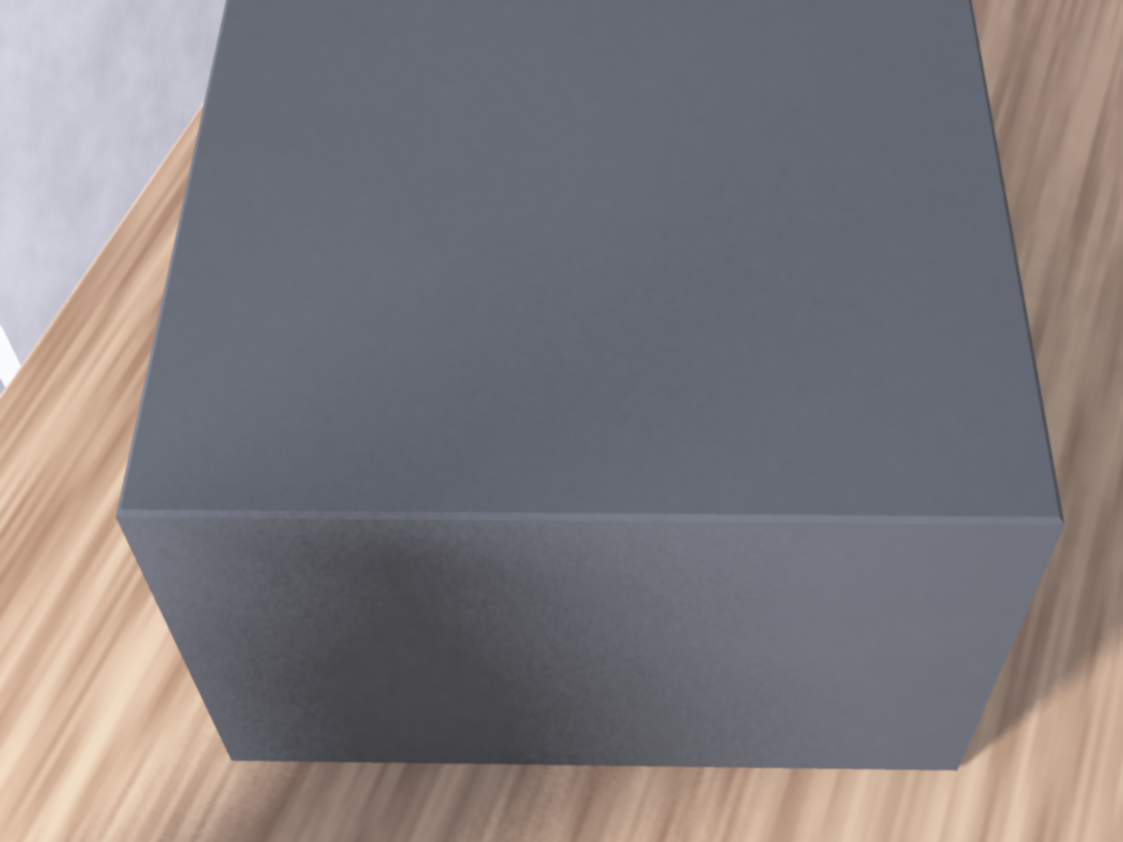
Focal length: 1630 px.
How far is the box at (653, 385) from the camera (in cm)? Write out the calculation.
Real size ≈ 13.4 cm
Endpoints: (143, 385), (1040, 385)
Apparent size = 1040 - 143 = 897 px
Depth = focal length · real size / apparent size = 1630 · 13.4 / 897 = 24.4 cm
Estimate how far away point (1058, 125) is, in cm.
39.4
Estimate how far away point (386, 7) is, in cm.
29.3
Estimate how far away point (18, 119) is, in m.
1.294
